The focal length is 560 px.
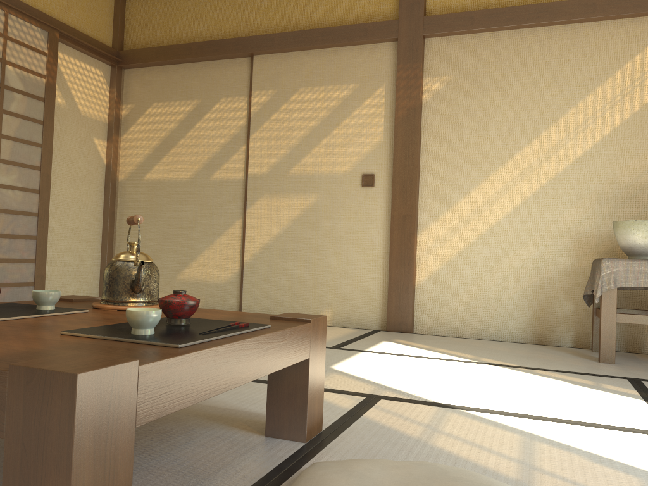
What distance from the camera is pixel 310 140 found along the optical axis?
4561 mm

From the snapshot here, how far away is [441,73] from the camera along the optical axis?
4.20 meters

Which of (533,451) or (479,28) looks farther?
(479,28)

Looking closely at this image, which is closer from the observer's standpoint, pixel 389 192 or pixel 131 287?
pixel 131 287

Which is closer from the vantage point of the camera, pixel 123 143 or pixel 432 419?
pixel 432 419

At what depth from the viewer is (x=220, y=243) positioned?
4.85 metres

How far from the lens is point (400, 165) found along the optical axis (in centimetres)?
421

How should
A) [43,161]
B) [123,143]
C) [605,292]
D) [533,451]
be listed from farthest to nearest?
[123,143], [43,161], [605,292], [533,451]

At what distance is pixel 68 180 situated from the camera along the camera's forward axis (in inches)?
188

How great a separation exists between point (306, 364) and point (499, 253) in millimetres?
2748

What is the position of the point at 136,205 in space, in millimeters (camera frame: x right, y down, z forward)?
(-1732, -348, 5180)

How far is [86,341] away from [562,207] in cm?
350

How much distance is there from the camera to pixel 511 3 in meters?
4.04

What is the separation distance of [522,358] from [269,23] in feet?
11.0

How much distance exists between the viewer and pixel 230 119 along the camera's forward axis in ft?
16.0

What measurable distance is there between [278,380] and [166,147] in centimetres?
391

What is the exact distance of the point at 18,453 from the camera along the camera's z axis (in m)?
0.81

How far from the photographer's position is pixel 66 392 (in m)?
0.79

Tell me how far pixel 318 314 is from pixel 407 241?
94 centimetres

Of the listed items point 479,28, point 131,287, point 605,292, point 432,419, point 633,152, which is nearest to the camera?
point 131,287

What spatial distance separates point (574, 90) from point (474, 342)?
6.12ft

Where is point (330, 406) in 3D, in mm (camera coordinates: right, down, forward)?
(24, 580, 1989)

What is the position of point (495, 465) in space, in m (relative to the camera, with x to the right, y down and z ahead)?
(0.45, 0.58, 1.47)
